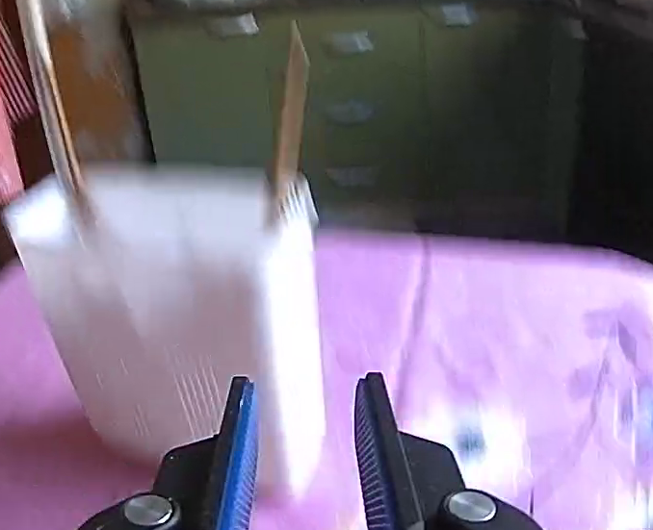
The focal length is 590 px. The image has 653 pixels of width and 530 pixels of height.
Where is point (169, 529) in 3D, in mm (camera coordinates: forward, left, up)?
(79, 23, -39)

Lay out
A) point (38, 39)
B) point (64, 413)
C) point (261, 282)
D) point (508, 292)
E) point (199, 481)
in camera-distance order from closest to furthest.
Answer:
point (199, 481) → point (261, 282) → point (64, 413) → point (508, 292) → point (38, 39)

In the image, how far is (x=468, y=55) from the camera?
1.684 m

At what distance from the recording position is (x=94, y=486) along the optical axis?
1.024ft

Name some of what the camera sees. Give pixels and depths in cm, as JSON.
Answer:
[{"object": "holder", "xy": [178, 321], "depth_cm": 24.5}]

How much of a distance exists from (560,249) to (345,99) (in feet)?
2.654

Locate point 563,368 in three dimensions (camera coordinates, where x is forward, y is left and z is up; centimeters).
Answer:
(37.2, -16.0, -7.0)

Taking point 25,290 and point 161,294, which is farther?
point 25,290

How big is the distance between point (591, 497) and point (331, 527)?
0.469 feet

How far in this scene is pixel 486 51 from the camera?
5.486 ft

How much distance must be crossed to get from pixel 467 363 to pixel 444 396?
0.036 metres

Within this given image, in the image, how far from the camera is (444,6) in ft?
5.265

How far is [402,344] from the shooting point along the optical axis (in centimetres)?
40.8

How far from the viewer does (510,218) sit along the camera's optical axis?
1.934m

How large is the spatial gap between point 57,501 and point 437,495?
0.298 meters

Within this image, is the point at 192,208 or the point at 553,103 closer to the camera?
the point at 192,208

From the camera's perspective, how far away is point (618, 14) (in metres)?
1.242

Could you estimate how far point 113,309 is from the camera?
0.255 m
